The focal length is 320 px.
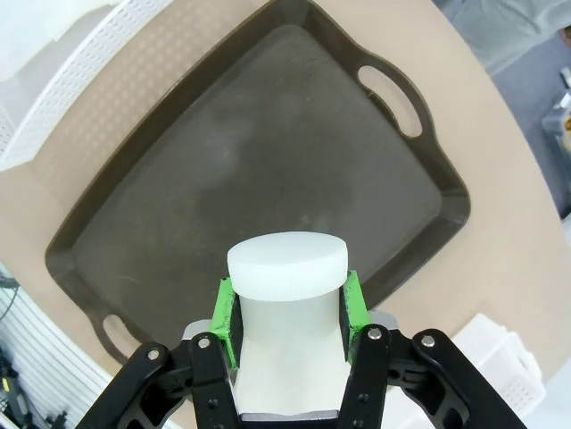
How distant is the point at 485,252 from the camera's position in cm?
34.0

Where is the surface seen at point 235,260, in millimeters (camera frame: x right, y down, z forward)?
(-20, 15, 124)

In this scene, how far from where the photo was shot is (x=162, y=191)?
0.984ft

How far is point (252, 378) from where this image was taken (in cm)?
13.3

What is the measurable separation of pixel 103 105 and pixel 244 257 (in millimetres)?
264

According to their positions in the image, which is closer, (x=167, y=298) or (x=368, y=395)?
(x=368, y=395)

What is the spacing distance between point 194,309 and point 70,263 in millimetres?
155

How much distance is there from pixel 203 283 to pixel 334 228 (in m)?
0.145

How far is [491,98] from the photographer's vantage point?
295mm

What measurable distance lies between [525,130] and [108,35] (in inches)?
62.50

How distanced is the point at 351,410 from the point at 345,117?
0.268 meters

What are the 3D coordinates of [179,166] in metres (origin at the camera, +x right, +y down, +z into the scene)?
(-0.102, -0.053, 0.295)

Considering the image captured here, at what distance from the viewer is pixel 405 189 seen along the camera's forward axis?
312 mm

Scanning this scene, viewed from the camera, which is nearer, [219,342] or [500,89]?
[219,342]

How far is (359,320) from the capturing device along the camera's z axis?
10.9 cm

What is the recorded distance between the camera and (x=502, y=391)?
39.6 centimetres

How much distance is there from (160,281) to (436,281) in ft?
1.016

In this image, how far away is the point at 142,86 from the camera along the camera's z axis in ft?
0.908

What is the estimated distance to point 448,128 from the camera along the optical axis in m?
0.302

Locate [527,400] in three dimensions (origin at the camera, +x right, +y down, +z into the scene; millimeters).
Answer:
(374, 276, 342)

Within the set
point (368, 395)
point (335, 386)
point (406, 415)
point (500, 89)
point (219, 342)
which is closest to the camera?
point (368, 395)

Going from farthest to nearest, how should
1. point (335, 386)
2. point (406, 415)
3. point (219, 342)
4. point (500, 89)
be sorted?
1. point (500, 89)
2. point (406, 415)
3. point (335, 386)
4. point (219, 342)
